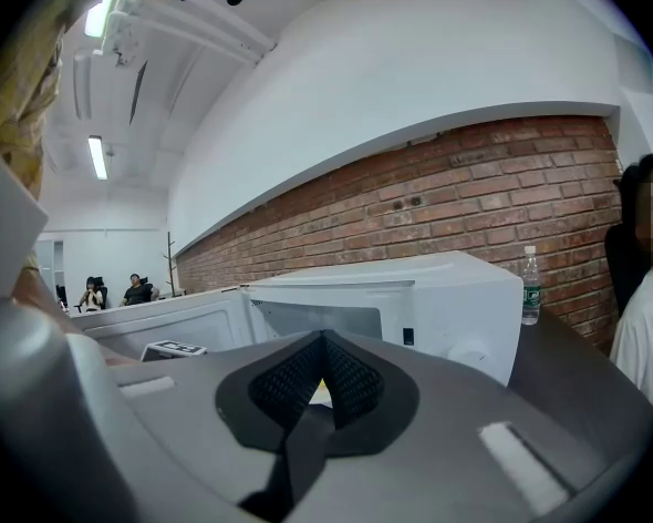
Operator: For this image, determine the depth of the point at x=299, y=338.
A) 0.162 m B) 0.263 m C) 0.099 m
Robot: C)
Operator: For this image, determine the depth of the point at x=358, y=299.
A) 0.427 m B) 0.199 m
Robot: B)
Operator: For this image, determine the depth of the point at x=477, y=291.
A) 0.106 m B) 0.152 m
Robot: A)
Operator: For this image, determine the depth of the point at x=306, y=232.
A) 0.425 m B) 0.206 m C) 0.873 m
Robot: C)
